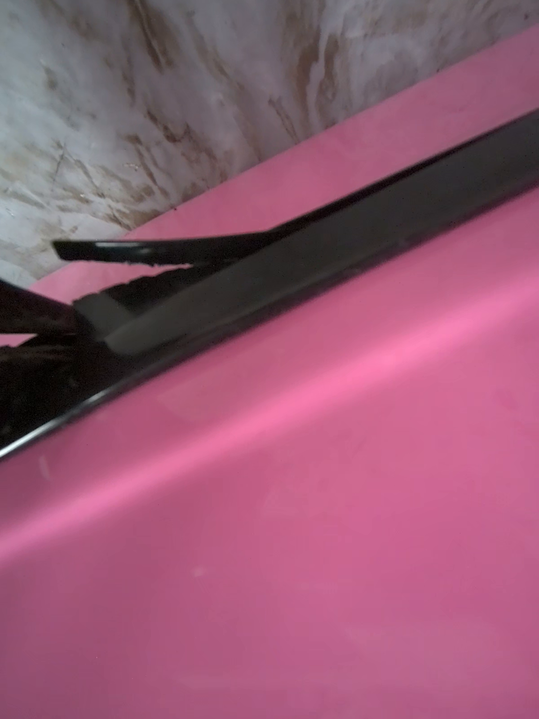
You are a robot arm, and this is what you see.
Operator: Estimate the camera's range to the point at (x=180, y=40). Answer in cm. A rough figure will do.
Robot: 11 centimeters.
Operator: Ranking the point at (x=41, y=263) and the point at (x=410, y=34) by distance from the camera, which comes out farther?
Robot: The point at (x=41, y=263).
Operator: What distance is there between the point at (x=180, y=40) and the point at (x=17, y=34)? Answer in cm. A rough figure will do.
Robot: 5 centimeters.
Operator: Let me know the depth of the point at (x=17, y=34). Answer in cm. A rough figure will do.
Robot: 10 centimeters.
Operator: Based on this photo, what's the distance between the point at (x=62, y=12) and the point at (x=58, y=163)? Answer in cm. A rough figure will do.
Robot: 5 centimeters.
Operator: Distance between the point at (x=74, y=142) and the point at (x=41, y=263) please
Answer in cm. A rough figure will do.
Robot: 7 centimeters.
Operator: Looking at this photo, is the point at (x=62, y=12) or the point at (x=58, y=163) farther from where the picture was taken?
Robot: The point at (x=58, y=163).
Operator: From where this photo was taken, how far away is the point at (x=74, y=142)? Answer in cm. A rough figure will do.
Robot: 13 centimeters.
